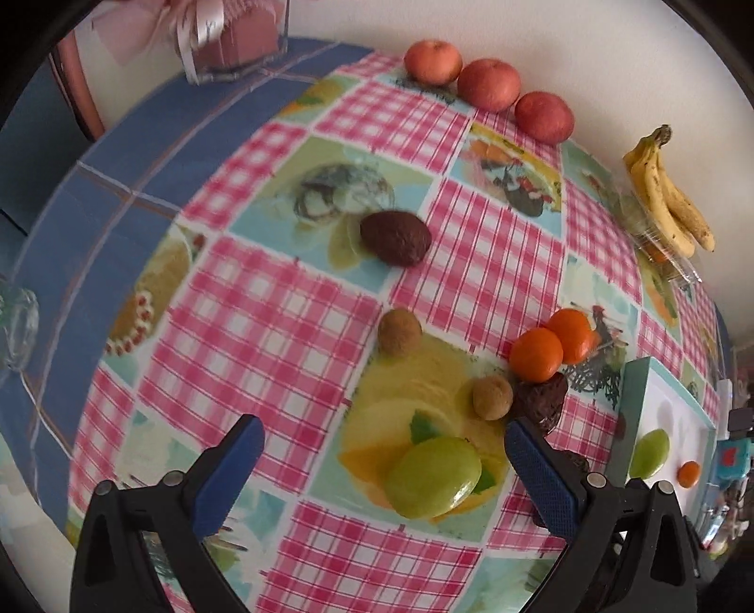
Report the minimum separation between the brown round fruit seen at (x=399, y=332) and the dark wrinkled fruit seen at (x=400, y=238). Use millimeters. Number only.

29

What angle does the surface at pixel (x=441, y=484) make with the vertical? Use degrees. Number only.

81

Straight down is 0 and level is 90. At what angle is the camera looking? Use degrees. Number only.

21

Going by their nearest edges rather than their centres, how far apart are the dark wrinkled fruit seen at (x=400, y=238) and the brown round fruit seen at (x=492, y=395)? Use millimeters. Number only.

76

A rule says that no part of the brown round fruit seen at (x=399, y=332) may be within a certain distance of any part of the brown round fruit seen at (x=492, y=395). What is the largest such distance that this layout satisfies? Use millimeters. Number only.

41

